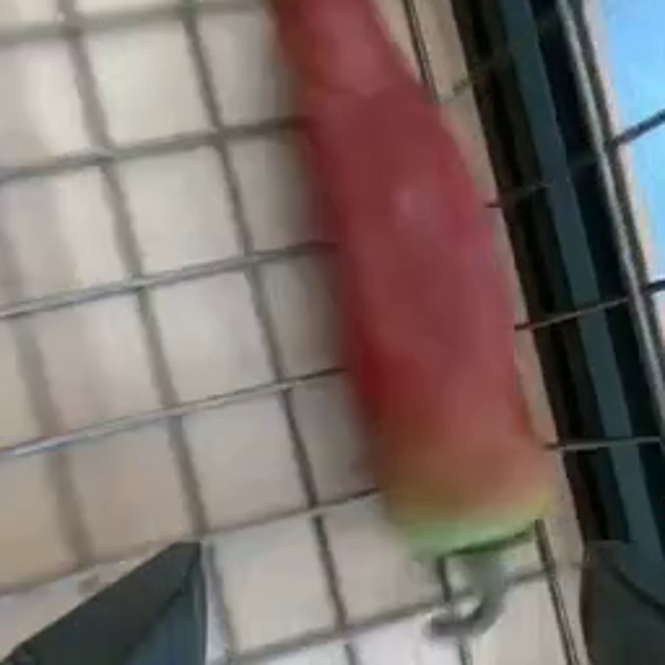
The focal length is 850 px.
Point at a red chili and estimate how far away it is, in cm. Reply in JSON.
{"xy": [401, 289], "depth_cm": 16.1}
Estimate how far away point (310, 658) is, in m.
0.186
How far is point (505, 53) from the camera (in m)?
0.186
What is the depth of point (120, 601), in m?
0.087
